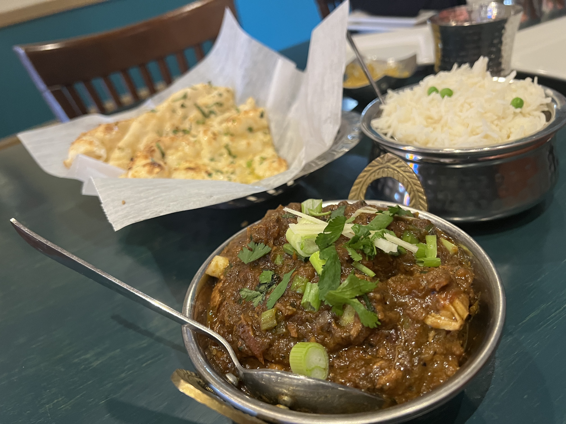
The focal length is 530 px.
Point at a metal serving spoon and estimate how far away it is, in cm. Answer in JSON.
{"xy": [251, 379], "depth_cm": 23.3}
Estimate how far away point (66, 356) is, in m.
0.316
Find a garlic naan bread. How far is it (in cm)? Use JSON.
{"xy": [189, 139], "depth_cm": 51.0}
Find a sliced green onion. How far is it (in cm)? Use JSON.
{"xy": [309, 360], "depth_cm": 23.0}
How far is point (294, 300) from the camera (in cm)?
25.2
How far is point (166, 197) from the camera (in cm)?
38.0
